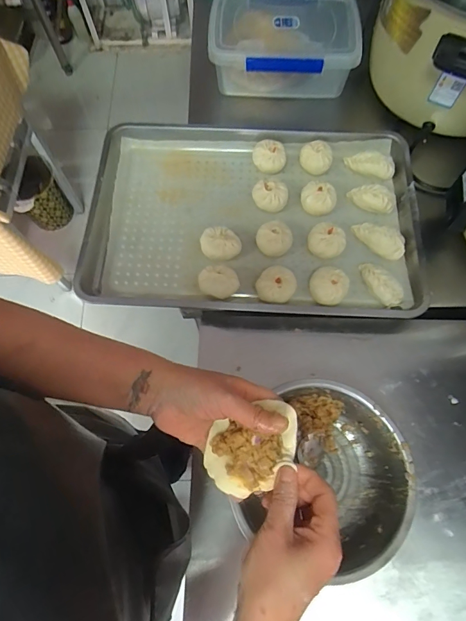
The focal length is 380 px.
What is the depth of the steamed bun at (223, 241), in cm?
67.4
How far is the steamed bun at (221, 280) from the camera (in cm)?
64.5
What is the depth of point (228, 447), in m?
0.354
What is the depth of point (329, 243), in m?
0.659
